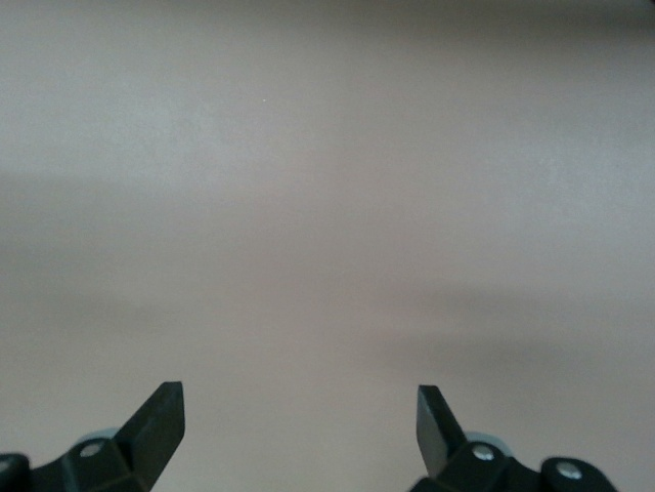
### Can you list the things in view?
Only two dark gripper fingers with metal screws and a plain pale surface are in view.

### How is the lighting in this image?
The light is soft and uneven, with faint shadows and a darker band along the top.

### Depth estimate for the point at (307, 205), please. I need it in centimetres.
Around 56.0cm.

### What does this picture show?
Two black gripper fingers reach in from the bottom of the view in front of a plain, pale grey-beige surface with nothing on it.

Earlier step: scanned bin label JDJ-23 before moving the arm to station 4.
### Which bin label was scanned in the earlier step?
JDJ-23

